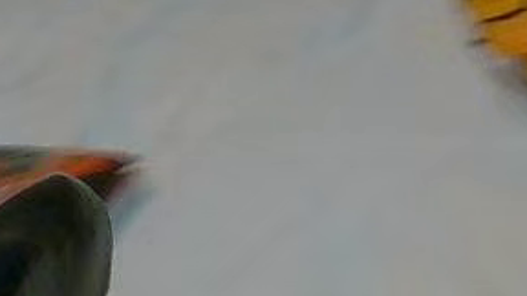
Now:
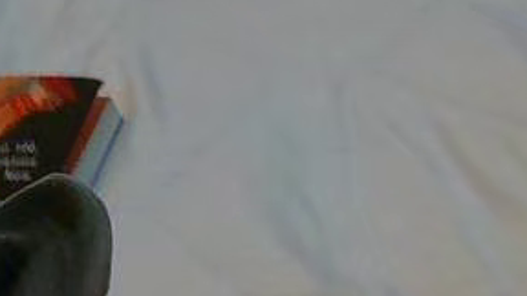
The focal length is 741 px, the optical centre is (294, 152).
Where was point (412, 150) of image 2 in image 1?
[429, 261]
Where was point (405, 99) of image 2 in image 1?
[430, 222]
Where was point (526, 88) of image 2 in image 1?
out of view
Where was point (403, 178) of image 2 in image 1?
[418, 281]
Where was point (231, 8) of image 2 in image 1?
[301, 137]
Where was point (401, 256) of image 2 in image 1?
out of view
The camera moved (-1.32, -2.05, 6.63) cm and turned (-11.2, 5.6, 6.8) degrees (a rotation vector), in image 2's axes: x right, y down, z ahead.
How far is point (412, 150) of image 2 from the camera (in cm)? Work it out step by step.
Match in image 1: (429, 261)
Lens distortion: small
With the camera's turn undone = (429, 261) rotated by (11.2, -5.6, -6.8) degrees = (358, 103)
Shift in x = 358 - 412 = -54 px
Pixels from centre = 358 - 294 = 64 px
Depth = (focal length · move right - pixels from centre · move ahead) / shift = (741 · (-1.32) - 64 · 6.63) / (-54) = (-978.12 - 424.32) / (-54) = -1402.44 / (-54) = 26.0 cm
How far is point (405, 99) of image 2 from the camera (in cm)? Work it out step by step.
Match in image 1: (430, 222)
Lens distortion: small
With the camera's turn undone = (430, 222) rotated by (11.2, -5.6, -6.8) degrees = (355, 65)
Shift in x = 355 - 405 = -50 px
Pixels from centre = 355 - 294 = 61 px
Depth = (focal length · move right - pixels from centre · move ahead) / shift = (741 · (-1.32) - 61 · 6.63) / (-50) = (-978.12 - 404.43) / (-50) = -1382.55 / (-50) = 27.7 cm
